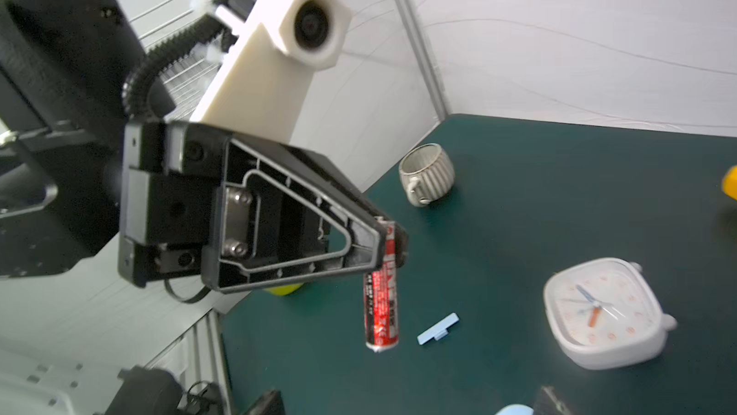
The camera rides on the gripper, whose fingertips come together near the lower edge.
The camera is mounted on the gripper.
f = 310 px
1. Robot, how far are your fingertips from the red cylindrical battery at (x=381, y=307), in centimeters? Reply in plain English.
Roughly 4.0cm.
